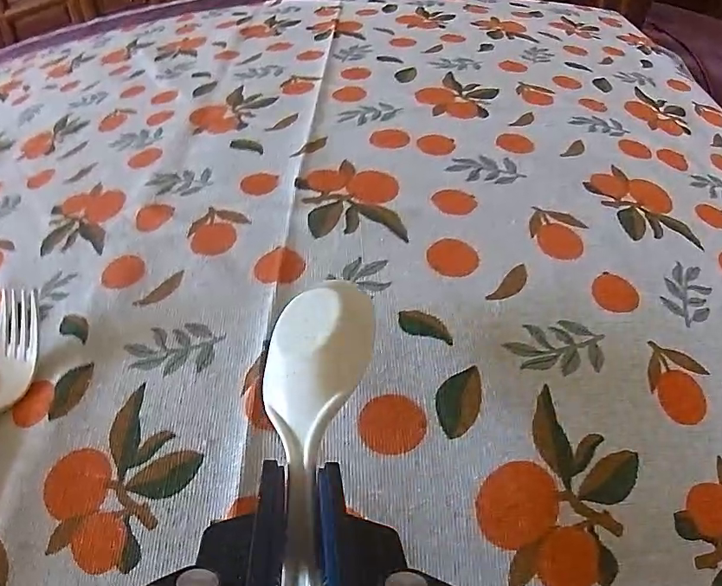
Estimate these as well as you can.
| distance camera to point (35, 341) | 0.190 metres |
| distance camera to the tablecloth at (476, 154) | 0.262 metres |
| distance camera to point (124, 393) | 0.171 metres |
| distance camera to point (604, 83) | 0.330 metres |
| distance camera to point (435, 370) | 0.173 metres |
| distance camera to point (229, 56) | 0.384 metres |
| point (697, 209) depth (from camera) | 0.231 metres |
